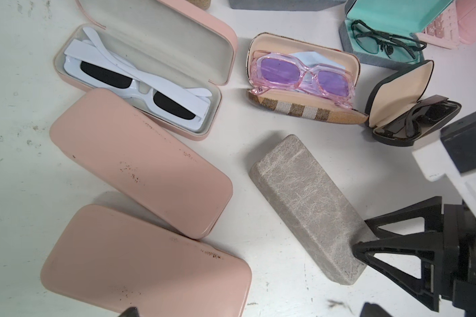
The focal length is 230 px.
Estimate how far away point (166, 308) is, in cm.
19.3
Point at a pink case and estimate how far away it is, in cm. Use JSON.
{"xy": [104, 135], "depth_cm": 21.2}
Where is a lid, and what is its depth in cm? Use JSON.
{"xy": [373, 6], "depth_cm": 35.9}
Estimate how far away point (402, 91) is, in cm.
34.1
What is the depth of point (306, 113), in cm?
25.7
